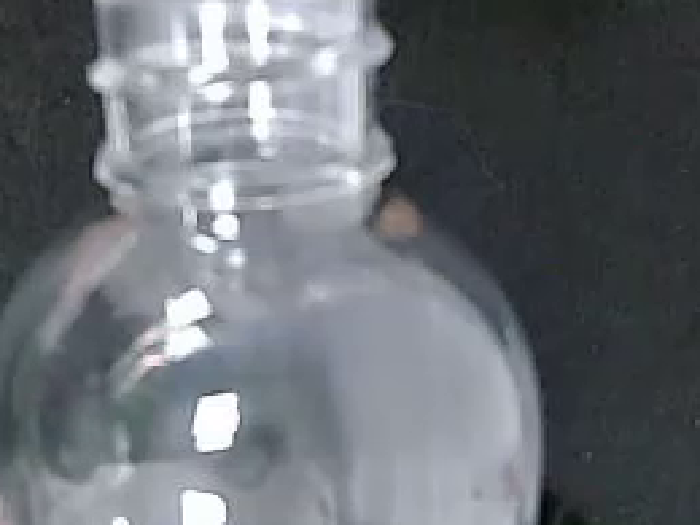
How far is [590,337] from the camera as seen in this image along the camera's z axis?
0.753 feet

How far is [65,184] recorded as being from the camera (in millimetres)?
198

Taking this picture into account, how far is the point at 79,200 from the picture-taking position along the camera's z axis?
20.0 cm

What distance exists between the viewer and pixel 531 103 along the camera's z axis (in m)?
0.218

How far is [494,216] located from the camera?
0.220m

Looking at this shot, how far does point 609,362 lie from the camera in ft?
0.760

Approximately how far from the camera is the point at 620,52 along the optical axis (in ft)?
0.726

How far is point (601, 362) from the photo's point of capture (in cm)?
23.1
